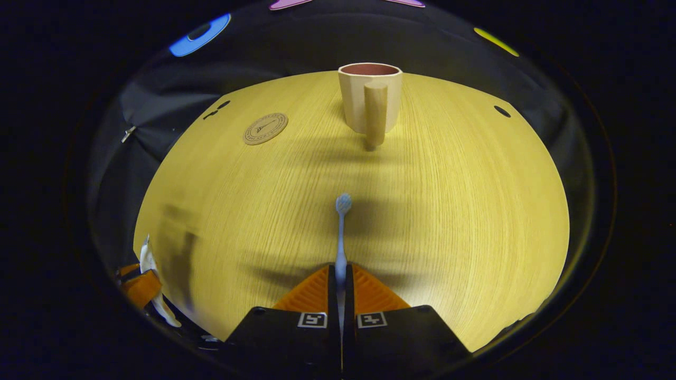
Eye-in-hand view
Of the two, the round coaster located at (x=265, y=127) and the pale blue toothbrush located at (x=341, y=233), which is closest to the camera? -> That would be the pale blue toothbrush.
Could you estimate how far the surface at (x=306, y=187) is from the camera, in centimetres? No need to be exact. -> Roughly 19cm from the viewpoint.
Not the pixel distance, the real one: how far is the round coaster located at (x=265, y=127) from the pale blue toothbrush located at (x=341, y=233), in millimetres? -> About 246mm, straight-line.
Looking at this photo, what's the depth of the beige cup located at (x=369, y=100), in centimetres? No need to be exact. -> The depth is 13cm.
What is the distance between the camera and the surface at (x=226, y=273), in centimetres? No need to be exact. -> Looks like 15cm.
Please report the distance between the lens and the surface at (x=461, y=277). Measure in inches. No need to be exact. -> Looks like 5in.
